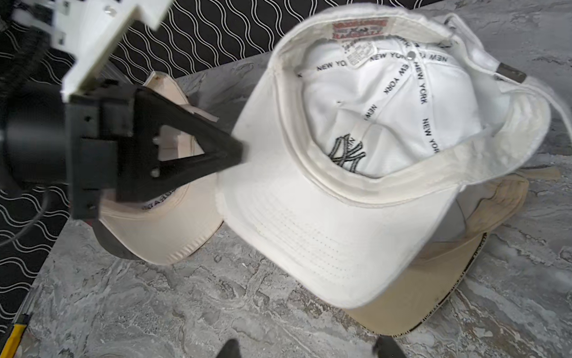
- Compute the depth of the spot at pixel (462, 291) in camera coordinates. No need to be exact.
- 30 centimetres
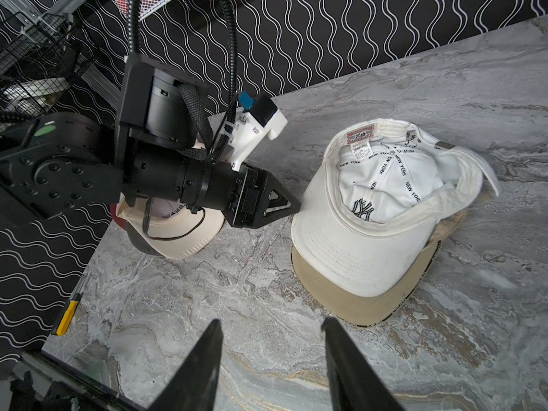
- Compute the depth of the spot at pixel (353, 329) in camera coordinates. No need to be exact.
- 31 centimetres
